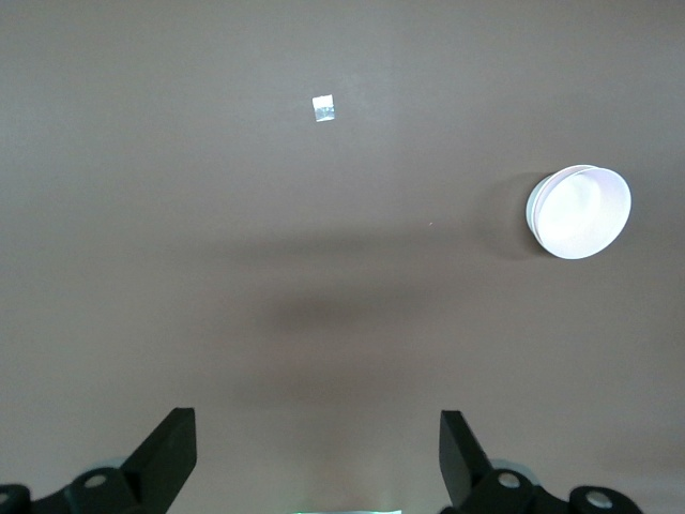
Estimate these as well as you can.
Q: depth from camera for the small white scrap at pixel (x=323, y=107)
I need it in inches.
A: Close to 20.9 inches.
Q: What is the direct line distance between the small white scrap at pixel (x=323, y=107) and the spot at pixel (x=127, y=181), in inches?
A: Roughly 11.0 inches in a straight line.
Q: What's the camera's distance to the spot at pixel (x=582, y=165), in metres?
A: Approximately 0.519 metres.
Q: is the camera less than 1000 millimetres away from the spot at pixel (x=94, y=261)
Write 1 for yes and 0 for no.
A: 1
